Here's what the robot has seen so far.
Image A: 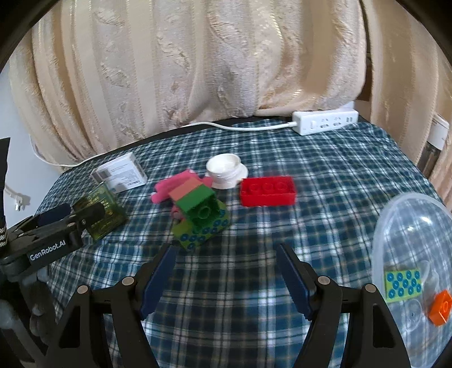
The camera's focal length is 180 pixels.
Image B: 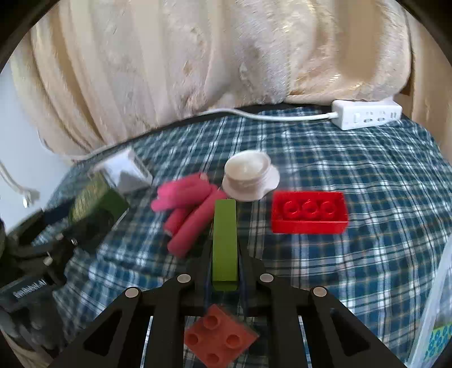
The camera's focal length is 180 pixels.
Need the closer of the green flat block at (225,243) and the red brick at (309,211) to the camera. green flat block
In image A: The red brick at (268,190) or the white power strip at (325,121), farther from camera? white power strip
